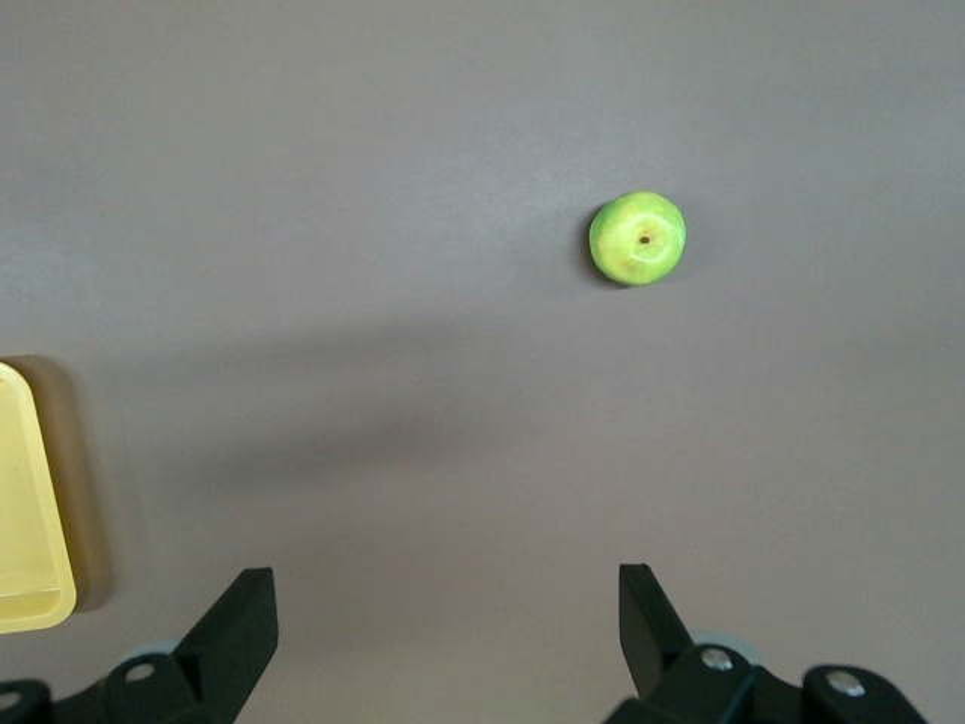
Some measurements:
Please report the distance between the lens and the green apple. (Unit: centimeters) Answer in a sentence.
In camera coordinates, the green apple has a depth of 49.3cm.
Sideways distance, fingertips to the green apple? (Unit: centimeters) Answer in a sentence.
Compared with the fingertips, the green apple sits off to the side by 14.3cm to the right.
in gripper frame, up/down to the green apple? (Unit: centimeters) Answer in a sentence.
In the wrist view, the vertical jog that puts the tool tip in line with the green apple is 13.2cm up.
